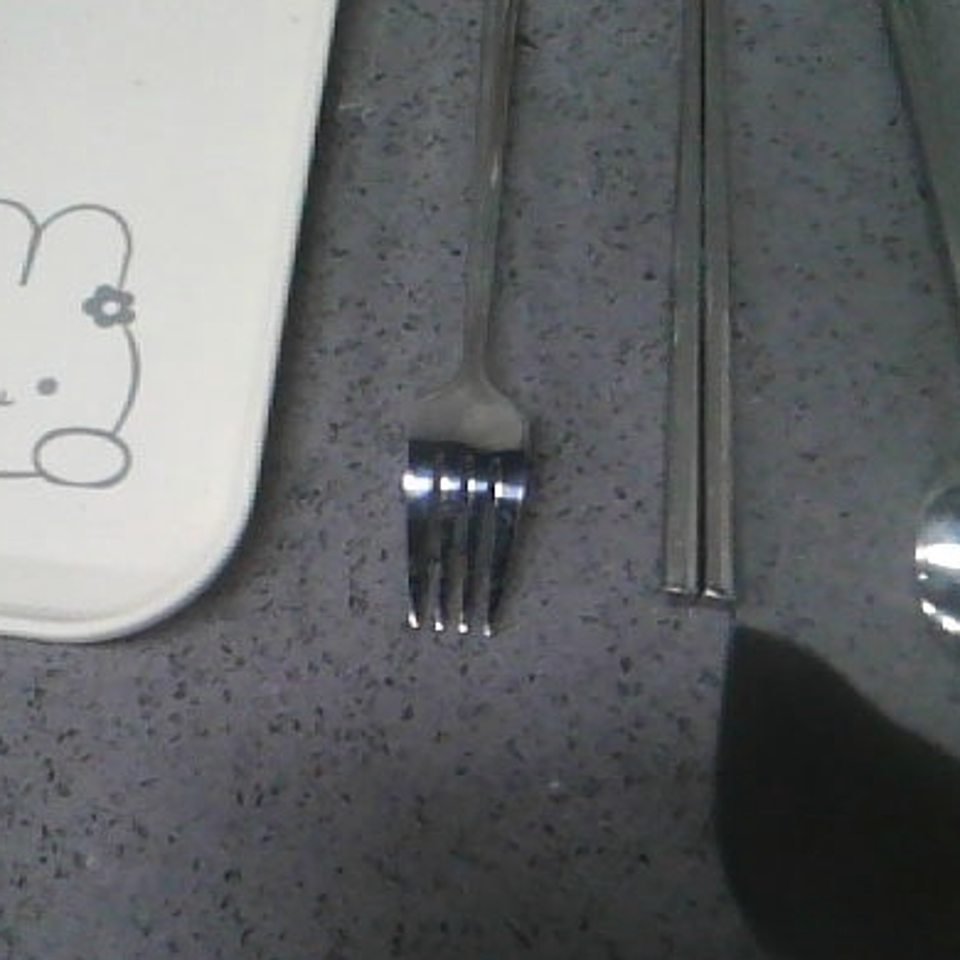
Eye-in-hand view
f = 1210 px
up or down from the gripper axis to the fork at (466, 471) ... down
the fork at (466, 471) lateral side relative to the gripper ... right
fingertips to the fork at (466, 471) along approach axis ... 13.4 cm
